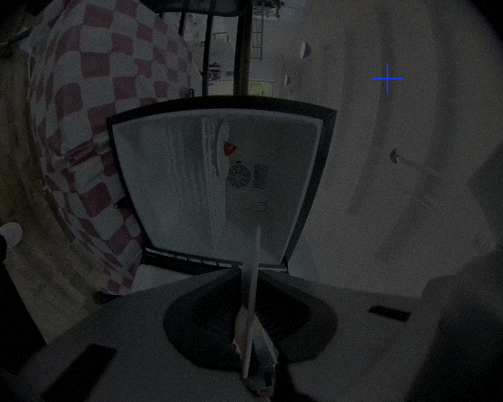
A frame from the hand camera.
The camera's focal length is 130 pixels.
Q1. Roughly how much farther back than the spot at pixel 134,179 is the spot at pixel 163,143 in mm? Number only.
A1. 88

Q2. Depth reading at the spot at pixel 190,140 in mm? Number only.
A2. 384

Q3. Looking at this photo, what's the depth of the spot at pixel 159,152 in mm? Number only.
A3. 349

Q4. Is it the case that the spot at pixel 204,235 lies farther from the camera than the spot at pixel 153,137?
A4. yes

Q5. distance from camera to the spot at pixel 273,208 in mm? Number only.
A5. 468

